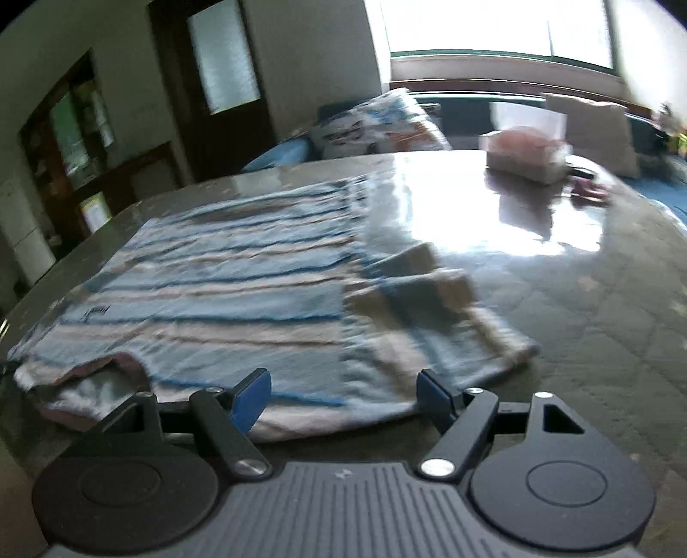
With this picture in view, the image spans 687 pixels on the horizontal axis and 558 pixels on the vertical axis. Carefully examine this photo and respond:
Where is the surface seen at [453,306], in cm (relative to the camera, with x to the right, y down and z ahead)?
(7.4, 0.6, 20.7)

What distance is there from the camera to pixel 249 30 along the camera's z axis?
148.9 centimetres

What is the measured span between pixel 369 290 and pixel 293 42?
6.896ft

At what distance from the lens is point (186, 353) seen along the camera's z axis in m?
0.222

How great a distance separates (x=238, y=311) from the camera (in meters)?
0.252

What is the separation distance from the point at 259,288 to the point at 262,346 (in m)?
0.076

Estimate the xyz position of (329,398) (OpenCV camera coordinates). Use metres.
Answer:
(-0.008, 0.057, 0.172)

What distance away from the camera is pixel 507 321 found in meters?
0.197

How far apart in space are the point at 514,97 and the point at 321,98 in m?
1.200

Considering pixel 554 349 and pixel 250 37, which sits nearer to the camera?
pixel 554 349

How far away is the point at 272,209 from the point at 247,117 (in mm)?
2142

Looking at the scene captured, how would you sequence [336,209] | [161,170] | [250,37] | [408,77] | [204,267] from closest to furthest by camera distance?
1. [204,267]
2. [336,209]
3. [250,37]
4. [408,77]
5. [161,170]

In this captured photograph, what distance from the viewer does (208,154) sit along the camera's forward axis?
2.344 m

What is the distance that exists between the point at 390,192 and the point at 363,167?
151 mm

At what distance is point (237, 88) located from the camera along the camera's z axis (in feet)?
6.861

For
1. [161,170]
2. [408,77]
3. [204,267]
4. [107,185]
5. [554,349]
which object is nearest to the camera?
[554,349]

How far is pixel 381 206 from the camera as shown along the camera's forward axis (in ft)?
1.225

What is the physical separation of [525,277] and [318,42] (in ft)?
6.749

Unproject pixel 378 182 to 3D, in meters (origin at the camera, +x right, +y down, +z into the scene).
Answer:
(0.051, -0.169, 0.448)

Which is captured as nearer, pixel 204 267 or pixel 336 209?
pixel 204 267

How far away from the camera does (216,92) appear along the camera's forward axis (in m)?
2.116

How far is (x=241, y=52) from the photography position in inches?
74.08

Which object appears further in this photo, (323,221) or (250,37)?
(250,37)
